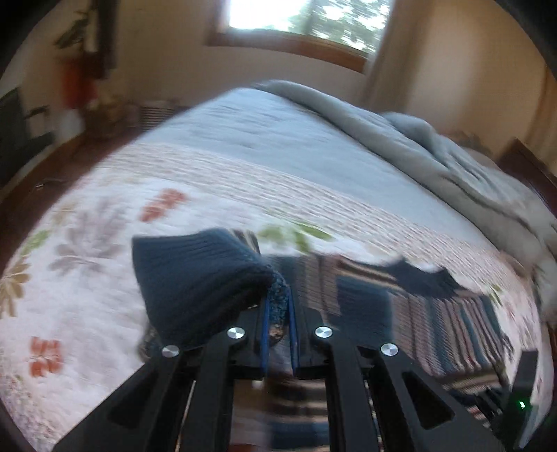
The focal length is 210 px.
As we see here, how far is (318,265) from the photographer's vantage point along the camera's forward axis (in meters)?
0.289

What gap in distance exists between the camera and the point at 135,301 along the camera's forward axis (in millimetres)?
205

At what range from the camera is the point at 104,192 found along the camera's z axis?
313mm

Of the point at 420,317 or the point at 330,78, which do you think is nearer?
the point at 420,317

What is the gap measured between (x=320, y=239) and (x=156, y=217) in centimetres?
27.4

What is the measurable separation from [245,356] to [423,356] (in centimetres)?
30.5

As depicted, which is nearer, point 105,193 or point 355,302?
point 355,302

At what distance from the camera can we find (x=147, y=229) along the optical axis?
0.281 meters

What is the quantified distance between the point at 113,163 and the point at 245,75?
4.895ft

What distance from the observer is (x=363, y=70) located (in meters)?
1.199

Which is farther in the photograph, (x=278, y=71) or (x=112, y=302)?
(x=278, y=71)

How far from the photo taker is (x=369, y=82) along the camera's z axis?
118.3cm

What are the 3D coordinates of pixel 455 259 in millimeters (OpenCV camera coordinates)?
(460, 61, 409)

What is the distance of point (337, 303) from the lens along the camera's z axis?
0.263 m

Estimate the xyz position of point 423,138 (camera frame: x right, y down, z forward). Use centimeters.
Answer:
(69.6, -47.1, 76.8)

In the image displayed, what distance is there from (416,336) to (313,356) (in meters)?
0.288

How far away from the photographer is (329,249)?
34.4 centimetres

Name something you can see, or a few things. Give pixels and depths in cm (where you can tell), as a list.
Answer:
- floral quilt [87, 243]
- rumpled grey blanket [434, 149]: 70.4 cm
